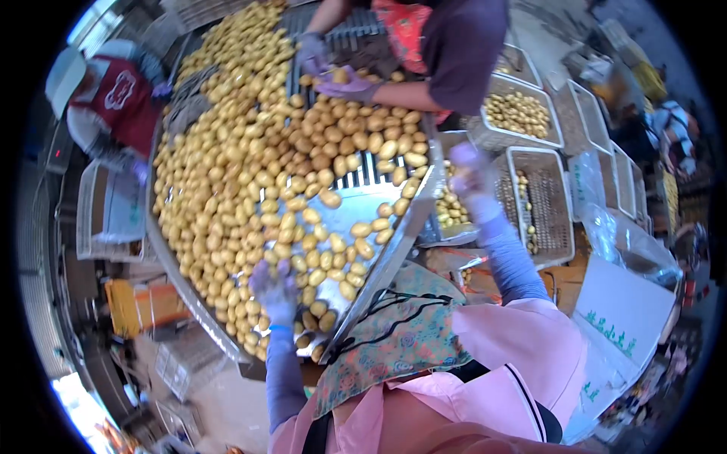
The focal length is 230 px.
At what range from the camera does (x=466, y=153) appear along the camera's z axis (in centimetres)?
31.9

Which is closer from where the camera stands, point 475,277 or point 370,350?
point 370,350

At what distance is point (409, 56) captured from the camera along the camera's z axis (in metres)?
0.43

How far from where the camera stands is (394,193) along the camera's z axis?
23.28 inches

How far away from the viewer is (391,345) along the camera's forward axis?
11.75 inches

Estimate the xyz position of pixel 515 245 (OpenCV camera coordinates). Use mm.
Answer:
(269, 34, 374)

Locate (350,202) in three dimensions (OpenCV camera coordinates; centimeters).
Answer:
(-5.3, -6.4, 59.7)

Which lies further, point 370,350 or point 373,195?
point 373,195

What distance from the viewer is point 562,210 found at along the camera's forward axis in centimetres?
86.4

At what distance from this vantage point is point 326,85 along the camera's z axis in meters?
0.49

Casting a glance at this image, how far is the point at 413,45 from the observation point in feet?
1.26

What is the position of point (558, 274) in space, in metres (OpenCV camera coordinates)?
(0.936, 0.238, 0.863)

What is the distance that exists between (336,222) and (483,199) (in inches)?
14.50

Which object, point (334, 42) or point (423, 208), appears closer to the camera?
point (423, 208)

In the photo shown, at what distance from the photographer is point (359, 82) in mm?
508

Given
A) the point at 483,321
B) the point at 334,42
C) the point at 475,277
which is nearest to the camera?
the point at 483,321

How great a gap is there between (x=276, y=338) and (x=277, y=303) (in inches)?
3.83

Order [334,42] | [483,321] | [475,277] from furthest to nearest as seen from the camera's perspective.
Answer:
[475,277] > [334,42] > [483,321]

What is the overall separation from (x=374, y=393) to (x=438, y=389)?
2.88 inches

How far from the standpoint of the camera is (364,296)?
0.55m

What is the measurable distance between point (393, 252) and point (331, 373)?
32.3cm

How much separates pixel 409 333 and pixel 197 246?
62.3cm

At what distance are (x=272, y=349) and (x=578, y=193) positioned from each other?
188.0 cm
